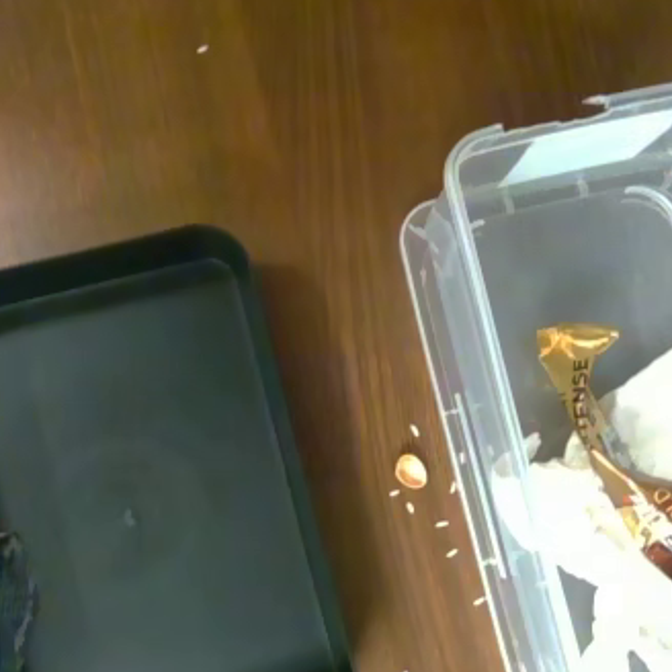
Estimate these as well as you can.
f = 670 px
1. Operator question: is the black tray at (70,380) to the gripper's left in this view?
Yes.
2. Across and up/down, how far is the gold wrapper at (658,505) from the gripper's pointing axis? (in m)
Right: 0.150 m, down: 0.154 m.
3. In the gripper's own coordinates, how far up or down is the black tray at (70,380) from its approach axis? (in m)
Down: 0.106 m.
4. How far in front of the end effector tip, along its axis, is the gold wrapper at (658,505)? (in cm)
About 19.3 cm.
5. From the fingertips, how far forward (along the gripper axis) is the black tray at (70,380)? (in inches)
About 9.2 in.
